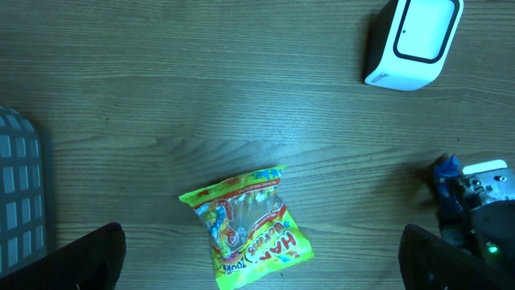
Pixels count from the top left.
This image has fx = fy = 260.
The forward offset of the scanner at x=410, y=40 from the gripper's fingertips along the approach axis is 30.0 centimetres.
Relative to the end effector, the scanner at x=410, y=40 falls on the right.
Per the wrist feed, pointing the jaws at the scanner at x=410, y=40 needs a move up.
